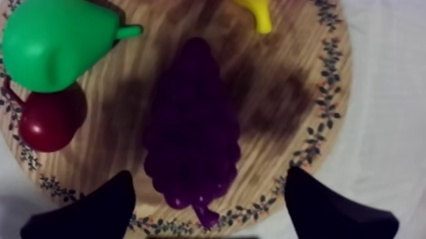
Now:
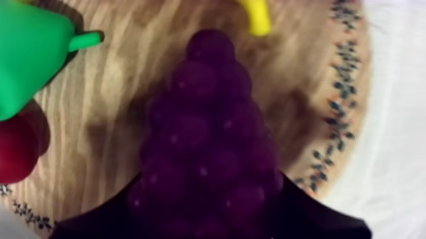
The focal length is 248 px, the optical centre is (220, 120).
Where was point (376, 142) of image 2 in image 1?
[360, 124]
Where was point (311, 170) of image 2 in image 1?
[306, 144]
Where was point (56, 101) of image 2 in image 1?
[96, 81]
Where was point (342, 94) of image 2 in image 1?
[328, 81]
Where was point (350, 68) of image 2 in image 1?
[334, 60]
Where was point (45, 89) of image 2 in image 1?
[87, 71]
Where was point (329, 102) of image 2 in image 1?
[318, 87]
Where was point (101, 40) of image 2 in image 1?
[141, 33]
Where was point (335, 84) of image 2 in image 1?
[322, 73]
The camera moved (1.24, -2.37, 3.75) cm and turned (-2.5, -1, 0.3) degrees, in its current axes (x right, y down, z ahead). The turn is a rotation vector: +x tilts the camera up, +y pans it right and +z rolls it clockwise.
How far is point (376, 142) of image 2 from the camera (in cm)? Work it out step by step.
Match in image 1: (360, 124)
Lens distortion: too large to triangulate
Estimated depth ≈ 17.2 cm
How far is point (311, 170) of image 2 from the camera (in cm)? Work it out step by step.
Match in image 1: (306, 144)
Lens distortion: too large to triangulate
Estimated depth ≈ 16.2 cm
